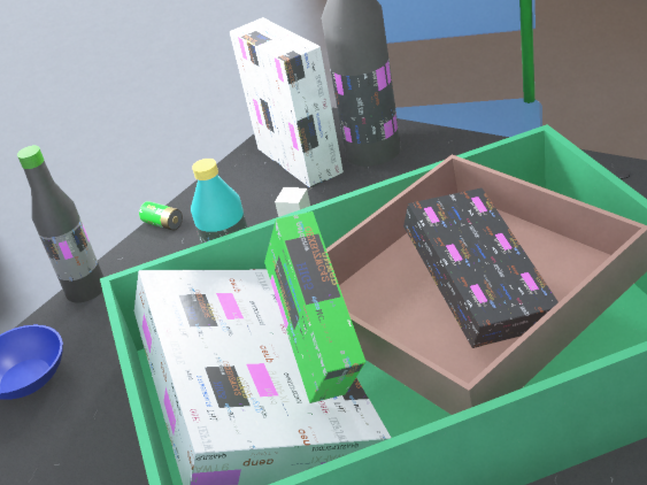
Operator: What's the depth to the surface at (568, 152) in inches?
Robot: 44.0
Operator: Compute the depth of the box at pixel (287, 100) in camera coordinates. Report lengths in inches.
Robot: 50.9
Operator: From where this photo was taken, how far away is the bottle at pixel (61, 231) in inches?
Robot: 45.8
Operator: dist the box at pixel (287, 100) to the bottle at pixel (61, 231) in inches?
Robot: 14.8
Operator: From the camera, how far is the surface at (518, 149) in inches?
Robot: 45.7
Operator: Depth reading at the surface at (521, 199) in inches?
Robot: 41.3
